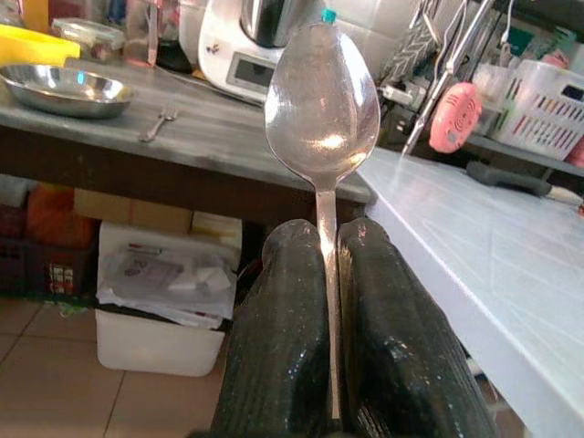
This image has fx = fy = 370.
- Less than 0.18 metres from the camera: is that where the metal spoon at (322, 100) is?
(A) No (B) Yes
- B
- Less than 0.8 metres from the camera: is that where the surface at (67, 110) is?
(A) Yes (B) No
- A
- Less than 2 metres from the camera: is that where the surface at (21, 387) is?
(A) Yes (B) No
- A
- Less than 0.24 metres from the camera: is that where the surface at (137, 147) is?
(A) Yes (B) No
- B
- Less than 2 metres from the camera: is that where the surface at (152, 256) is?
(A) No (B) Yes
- B
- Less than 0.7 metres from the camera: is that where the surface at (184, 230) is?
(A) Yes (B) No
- B
